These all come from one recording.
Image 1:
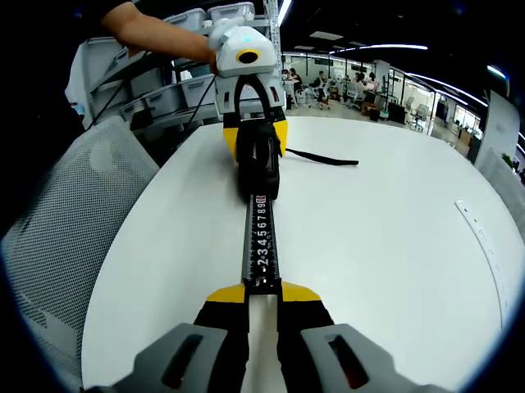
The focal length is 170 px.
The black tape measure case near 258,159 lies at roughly 7.0 inches from the camera.
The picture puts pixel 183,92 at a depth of 42.4 inches.
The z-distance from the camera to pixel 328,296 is 4.7 inches.
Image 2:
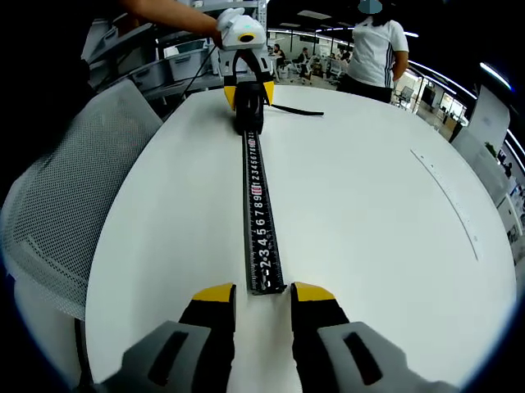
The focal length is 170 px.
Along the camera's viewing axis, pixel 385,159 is 9.7 inches out.
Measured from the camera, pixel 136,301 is 4.1 inches away.
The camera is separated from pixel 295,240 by 6.1 inches.
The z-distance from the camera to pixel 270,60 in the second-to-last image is 6.9 inches.
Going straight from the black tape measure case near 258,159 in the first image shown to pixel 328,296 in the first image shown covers 5.8 inches.
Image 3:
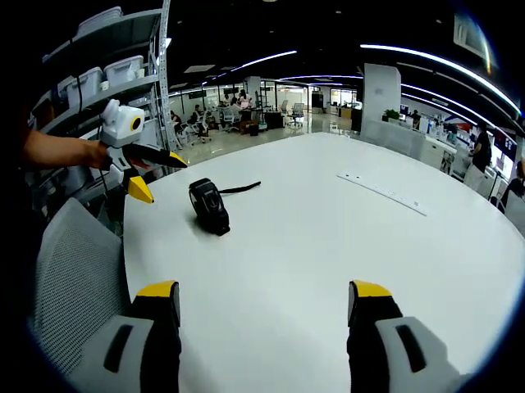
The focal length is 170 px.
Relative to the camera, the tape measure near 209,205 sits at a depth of 11.2 inches.
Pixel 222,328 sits 6.4 inches from the camera.
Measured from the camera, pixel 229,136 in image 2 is 10.7 inches away.
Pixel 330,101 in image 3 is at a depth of 203.3 inches.
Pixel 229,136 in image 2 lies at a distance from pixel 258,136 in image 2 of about 2.1 inches.
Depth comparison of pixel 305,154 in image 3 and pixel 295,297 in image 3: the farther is pixel 305,154 in image 3.
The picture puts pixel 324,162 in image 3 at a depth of 22.9 inches.
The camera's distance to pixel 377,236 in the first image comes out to 6.2 inches.
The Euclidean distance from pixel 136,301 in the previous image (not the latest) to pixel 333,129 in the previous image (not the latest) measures 15.7 inches.
